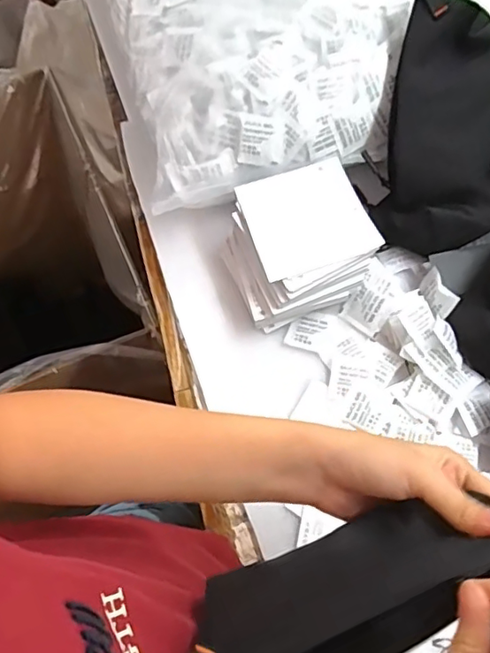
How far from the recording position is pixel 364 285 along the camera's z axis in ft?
1.686

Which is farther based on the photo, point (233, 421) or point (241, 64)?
point (241, 64)

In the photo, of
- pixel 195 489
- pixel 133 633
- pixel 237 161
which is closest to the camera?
pixel 133 633

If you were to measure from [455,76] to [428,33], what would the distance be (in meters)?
0.044

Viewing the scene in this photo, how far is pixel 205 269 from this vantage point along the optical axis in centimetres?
56.6

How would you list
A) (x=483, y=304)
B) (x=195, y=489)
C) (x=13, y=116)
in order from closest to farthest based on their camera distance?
(x=195, y=489) → (x=483, y=304) → (x=13, y=116)

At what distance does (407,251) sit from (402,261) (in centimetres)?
1.1

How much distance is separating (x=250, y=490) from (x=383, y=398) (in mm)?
184

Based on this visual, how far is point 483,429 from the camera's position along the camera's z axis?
45.7 centimetres

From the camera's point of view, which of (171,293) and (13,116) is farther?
(13,116)

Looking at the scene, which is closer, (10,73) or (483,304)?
(483,304)

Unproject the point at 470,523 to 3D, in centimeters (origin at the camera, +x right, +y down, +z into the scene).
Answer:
(11.8, 10.3, 27.1)

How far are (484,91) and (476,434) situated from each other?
0.315m

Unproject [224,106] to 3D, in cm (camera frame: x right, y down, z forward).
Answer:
(-1.6, -19.8, 53.5)

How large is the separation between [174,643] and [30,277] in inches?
39.70

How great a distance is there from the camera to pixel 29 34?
114.0cm

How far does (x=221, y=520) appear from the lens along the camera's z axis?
463 mm

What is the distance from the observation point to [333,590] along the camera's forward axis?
0.893ft

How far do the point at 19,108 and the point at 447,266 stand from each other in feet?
2.384

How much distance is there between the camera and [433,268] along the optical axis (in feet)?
1.658

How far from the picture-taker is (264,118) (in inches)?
20.93

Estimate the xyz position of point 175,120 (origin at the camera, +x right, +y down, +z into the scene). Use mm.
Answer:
(-60, -185, 539)

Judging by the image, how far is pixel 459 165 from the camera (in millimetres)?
516
